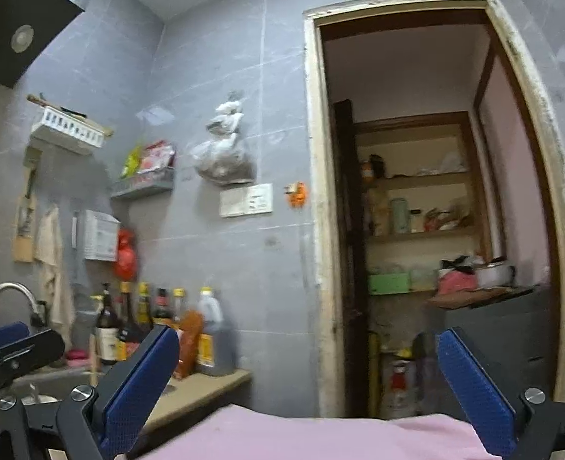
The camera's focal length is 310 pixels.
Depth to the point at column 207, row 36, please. 114.0 centimetres
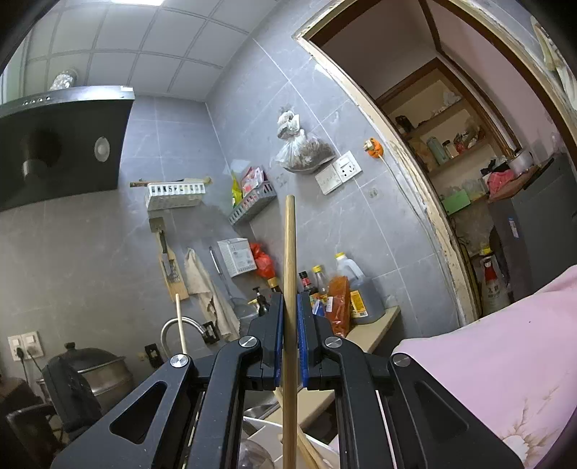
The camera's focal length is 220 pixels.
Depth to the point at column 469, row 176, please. 130.0 centimetres
